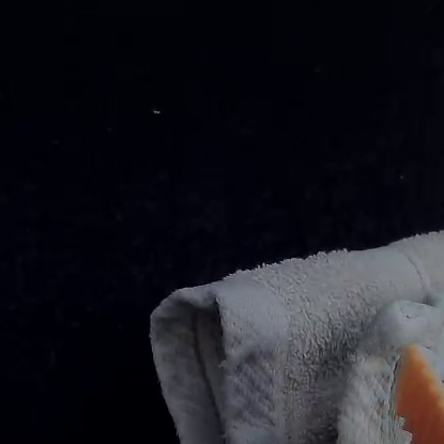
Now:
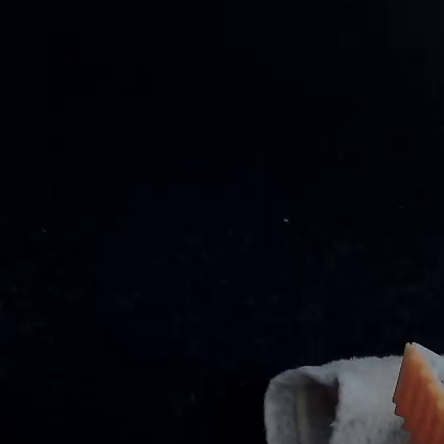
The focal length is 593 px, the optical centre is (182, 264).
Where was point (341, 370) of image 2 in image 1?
[220, 287]
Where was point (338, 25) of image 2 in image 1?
out of view
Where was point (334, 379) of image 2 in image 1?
[212, 300]
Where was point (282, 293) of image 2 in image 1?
[161, 202]
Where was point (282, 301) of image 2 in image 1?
[162, 211]
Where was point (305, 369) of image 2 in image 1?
[179, 293]
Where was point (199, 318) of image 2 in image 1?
[50, 255]
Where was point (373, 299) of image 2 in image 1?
[293, 186]
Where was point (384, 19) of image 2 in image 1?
out of view
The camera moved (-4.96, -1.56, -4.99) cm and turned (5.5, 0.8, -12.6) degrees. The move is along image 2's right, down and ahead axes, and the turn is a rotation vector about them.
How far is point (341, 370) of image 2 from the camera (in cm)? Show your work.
Match in image 1: (220, 287)
Lens distortion: too large to triangulate
Depth: about 19.3 cm
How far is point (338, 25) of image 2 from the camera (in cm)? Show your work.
Match in image 1: out of view, so can't triangulate
Depth: about 36.9 cm
